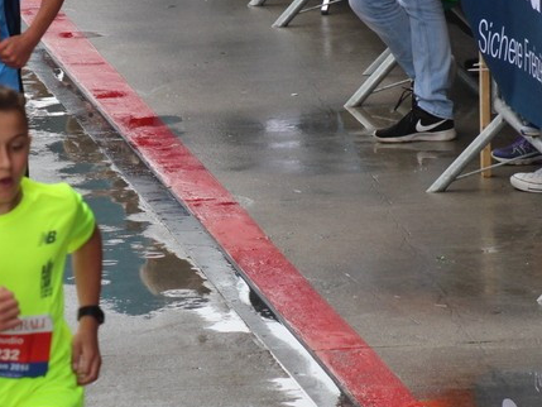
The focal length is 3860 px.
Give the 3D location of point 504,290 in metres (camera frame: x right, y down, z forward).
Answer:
(1.03, 0.38, 16.95)

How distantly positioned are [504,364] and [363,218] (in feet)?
11.7

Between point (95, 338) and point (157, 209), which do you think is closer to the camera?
point (95, 338)

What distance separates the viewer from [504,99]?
1875 centimetres

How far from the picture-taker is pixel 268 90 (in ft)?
75.7

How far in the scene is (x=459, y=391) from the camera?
1485 cm

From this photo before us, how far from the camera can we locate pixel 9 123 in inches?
397

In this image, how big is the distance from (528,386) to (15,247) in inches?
196

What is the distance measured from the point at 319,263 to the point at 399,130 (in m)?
3.58

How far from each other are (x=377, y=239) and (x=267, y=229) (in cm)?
60

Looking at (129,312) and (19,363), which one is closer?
(19,363)

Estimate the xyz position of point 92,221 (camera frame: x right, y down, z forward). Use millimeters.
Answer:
(-497, 51, 10760)

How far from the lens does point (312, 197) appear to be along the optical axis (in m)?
19.4

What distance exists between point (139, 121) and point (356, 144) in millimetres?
1433

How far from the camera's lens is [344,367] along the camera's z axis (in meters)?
15.3

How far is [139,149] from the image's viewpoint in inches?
822

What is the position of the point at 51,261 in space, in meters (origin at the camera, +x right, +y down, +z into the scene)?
(-0.59, 0.15, 10.38)

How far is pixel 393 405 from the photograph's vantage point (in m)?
14.6

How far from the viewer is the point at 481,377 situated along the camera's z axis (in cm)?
1508

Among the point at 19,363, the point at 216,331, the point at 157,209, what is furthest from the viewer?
the point at 157,209

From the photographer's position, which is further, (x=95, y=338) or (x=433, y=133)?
(x=433, y=133)

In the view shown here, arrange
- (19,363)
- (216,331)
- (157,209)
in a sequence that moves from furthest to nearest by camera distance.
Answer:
(157,209) > (216,331) > (19,363)

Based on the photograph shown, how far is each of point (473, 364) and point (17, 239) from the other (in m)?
5.32
